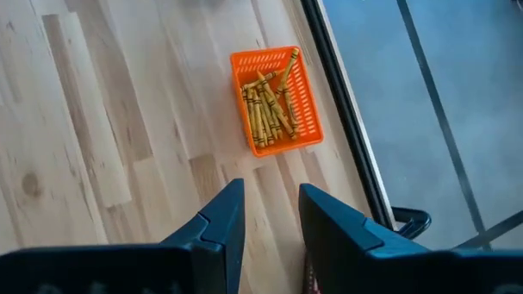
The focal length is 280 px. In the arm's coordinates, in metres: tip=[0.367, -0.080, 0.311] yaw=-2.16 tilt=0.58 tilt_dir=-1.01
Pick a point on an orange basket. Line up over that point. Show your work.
Orange basket: at (275, 100)
Where the gripper would land: (202, 193)
Error right in the picture ≈ 0.109 m
Error up in the picture ≈ 0.147 m
Picture right, in the arm's axes = (cos(yaw), sin(yaw)) = (cos(-2.16), sin(-2.16)) = (-0.556, -0.831)
Picture up, in the arm's axes = (-sin(yaw), cos(yaw)) = (0.831, -0.556)
Move = error right · picture right + error up · picture up = 0.109 · (-0.556, -0.831) + 0.147 · (0.831, -0.556) = (0.062, -0.172) m
Target = tip + move = (0.367, -0.080) + (0.062, -0.172) = (0.429, -0.252) m
Distance to move = √(0.062² + (-0.172)²) = 0.183 m
Lined up before the move (within 0.02 m)? 0.183 ≥ 0.02, so no
